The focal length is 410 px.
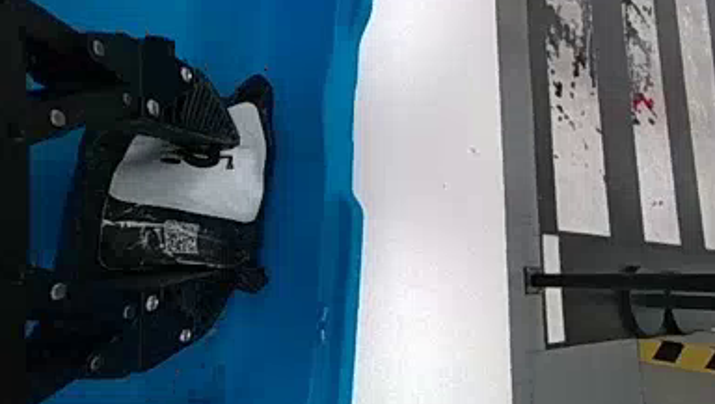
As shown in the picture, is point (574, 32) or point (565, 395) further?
point (574, 32)

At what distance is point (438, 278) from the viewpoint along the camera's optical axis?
0.899 feet

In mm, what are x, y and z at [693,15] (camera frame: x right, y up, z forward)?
(2359, 1309, 2763)

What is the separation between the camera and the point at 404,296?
25.7cm

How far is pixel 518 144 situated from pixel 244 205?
1562 millimetres

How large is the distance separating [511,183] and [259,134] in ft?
4.789

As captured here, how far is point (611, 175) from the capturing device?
1891 mm

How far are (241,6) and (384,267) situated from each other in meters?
0.172

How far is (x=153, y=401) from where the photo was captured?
6.84 inches

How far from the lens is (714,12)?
299.6 cm

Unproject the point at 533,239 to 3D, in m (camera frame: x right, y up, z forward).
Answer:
(0.674, -0.143, 1.527)

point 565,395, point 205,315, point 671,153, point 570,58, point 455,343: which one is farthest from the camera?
point 671,153

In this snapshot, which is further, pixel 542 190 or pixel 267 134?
pixel 542 190

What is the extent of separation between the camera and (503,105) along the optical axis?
154.8 centimetres

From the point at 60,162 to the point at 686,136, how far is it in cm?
312.7

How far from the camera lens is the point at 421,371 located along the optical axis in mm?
257

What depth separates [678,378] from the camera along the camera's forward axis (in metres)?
1.674

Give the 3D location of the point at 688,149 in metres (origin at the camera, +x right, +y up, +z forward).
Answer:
(2.028, 0.320, 2.410)

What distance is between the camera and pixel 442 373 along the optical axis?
10.43 inches

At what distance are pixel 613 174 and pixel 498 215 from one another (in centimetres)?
195.3

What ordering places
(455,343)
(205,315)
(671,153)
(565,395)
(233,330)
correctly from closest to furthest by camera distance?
(205,315)
(233,330)
(455,343)
(565,395)
(671,153)

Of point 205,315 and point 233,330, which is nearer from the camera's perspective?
point 205,315

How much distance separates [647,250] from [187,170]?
2382 millimetres
